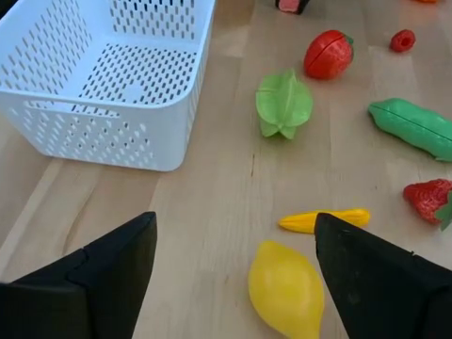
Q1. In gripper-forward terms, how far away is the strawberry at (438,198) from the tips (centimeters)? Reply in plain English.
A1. Depth-wise, along the approach, the strawberry at (438,198) lies in front of the fingers by 10.3 cm.

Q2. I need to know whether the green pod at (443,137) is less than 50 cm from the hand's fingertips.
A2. yes

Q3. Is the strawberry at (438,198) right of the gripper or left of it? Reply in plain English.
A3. To grasp the strawberry at (438,198), the jaws have to slide right.

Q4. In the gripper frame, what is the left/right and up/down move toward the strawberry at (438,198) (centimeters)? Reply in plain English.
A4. To center the strawberry at (438,198) on the tool axis, the gripper moves 15.9 cm right and 3.7 cm down.

